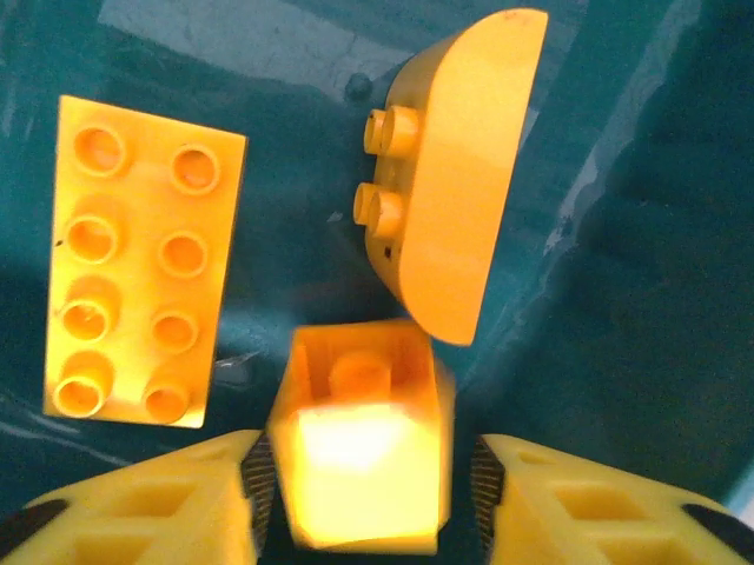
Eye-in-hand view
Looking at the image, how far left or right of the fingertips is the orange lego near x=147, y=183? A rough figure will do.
Looks like 0.04 m left.
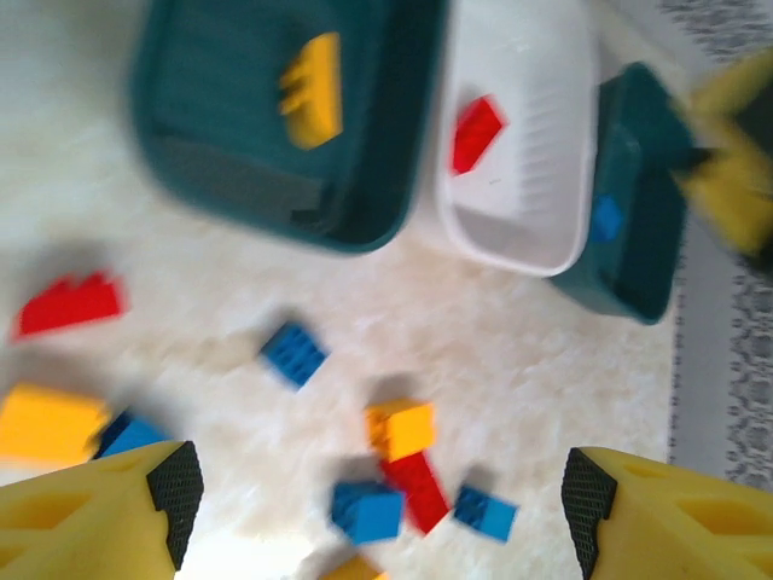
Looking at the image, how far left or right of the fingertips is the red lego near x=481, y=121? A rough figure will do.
Looks like 0.08 m right.
